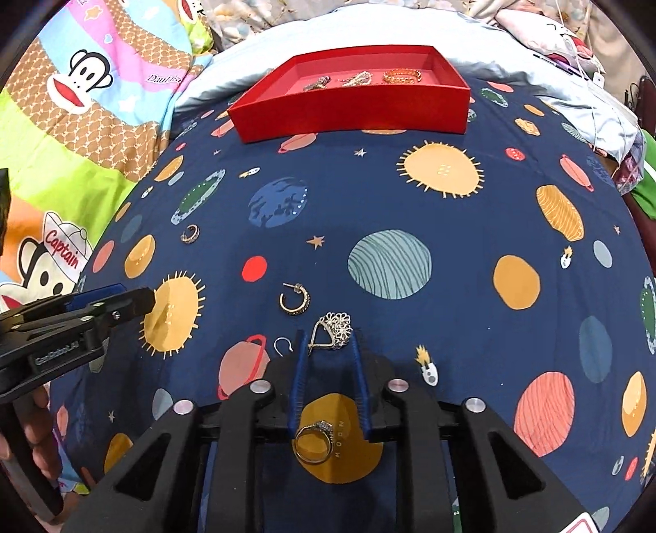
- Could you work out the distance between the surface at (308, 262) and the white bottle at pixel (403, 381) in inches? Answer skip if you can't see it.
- skip
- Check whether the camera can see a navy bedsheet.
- Yep
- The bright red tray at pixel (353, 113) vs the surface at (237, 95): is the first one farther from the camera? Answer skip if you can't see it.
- Nope
